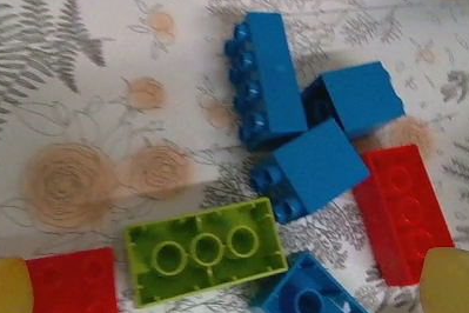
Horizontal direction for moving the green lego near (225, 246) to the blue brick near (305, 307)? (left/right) right
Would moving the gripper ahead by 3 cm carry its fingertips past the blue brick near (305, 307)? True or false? false
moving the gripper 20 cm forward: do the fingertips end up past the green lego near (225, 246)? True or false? true
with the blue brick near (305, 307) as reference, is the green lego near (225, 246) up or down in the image up
